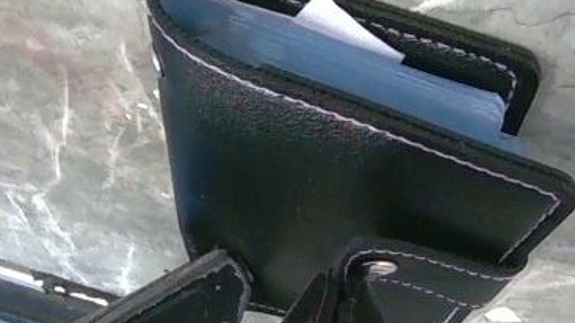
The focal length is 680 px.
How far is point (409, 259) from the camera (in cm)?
14.0
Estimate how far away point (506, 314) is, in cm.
19.0
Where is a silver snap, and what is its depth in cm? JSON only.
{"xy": [379, 267], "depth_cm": 14.5}
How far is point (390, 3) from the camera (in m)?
0.117
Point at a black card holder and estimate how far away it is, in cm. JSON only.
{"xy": [323, 181], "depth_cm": 13.5}
